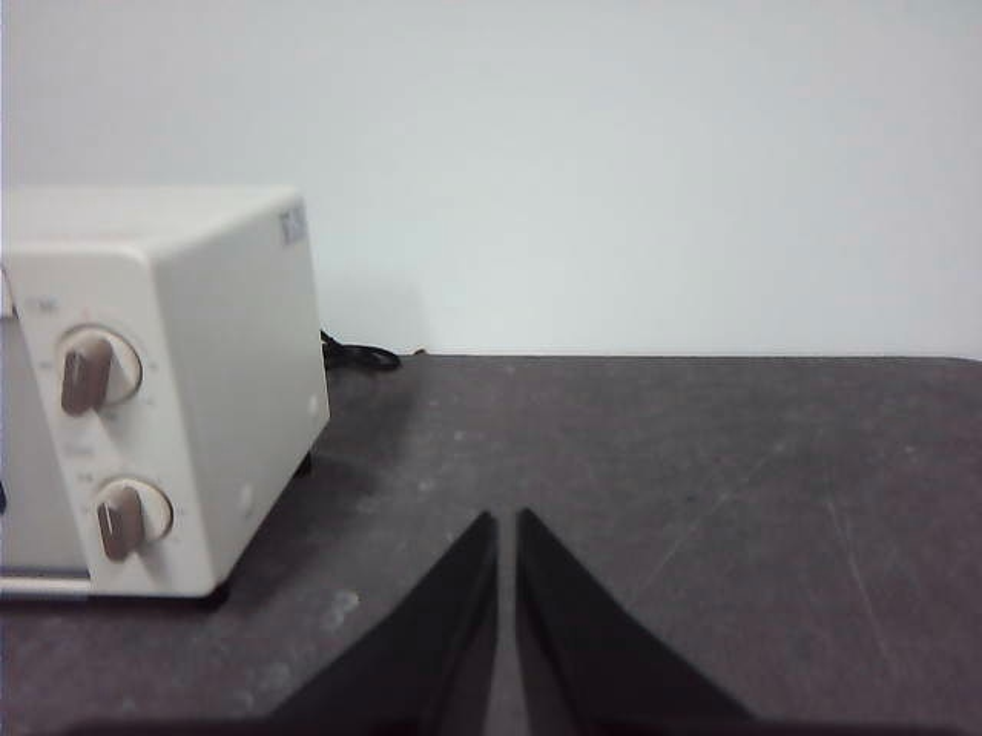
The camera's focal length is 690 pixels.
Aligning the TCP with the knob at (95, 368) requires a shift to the left.
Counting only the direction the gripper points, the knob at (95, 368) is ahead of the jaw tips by seventeen centimetres.
